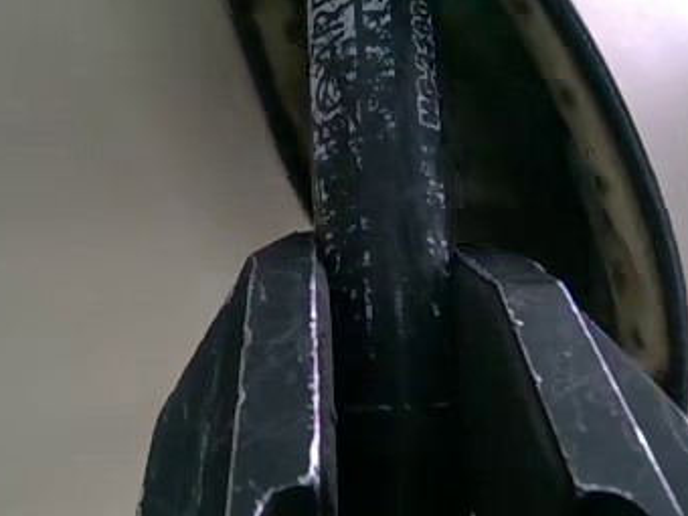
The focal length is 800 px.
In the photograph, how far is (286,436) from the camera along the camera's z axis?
6.2 centimetres

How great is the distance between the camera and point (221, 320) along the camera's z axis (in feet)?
0.252

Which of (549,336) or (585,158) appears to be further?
(585,158)

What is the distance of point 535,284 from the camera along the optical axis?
0.081 m

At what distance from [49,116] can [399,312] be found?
0.078m

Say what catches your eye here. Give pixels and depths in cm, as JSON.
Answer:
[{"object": "red marker", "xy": [371, 96], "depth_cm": 9.8}]

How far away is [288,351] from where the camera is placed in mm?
70

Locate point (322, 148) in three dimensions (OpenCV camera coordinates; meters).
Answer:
(-0.003, -0.014, 0.100)

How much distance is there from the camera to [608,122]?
0.118 metres

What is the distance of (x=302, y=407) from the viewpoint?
64 millimetres

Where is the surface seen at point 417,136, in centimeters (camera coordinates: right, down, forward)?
(0.9, -1.5, 9.7)

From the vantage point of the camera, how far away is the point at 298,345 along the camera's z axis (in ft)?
0.232

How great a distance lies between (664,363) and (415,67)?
2.55 inches

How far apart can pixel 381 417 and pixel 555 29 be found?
0.214ft

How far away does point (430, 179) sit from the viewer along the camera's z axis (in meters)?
0.096

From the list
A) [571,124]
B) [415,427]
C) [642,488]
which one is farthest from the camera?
[571,124]

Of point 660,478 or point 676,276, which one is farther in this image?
point 676,276
